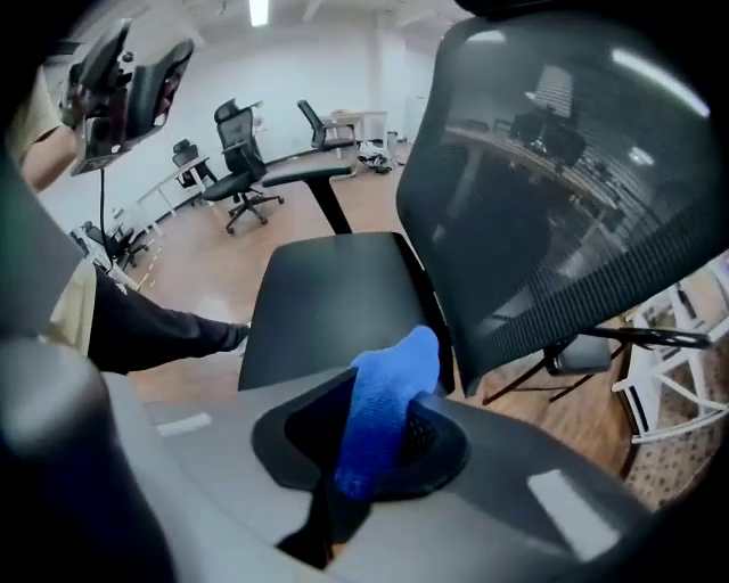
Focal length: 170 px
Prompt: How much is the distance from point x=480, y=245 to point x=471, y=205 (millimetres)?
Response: 55mm

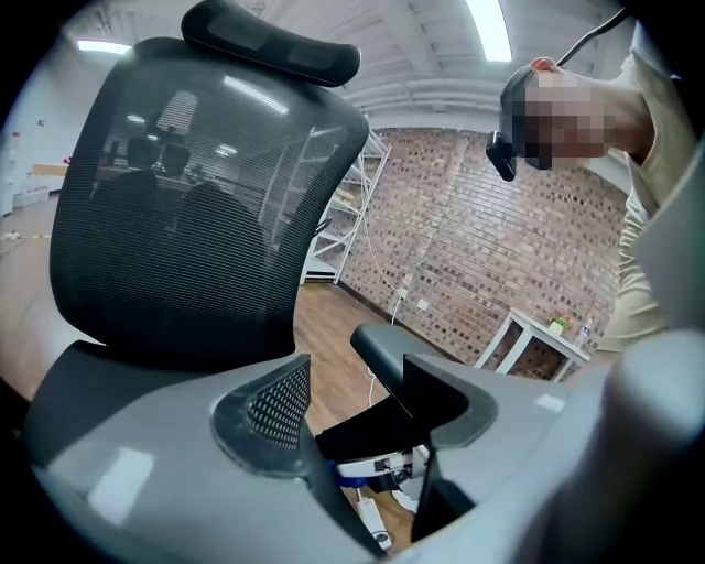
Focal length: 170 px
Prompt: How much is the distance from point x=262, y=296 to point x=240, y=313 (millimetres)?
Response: 42mm

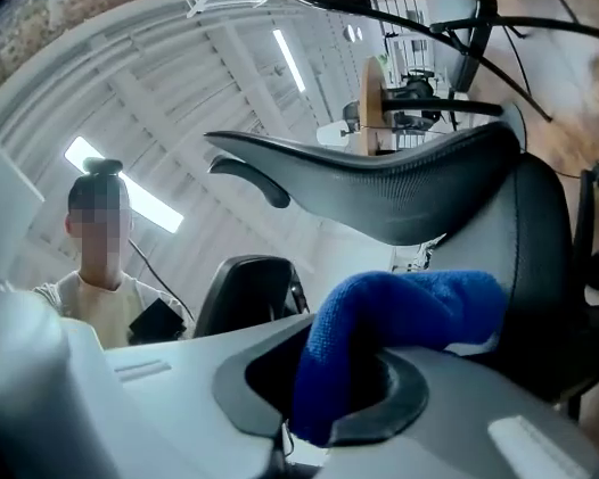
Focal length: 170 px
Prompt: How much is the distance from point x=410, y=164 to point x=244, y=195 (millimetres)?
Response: 2885mm

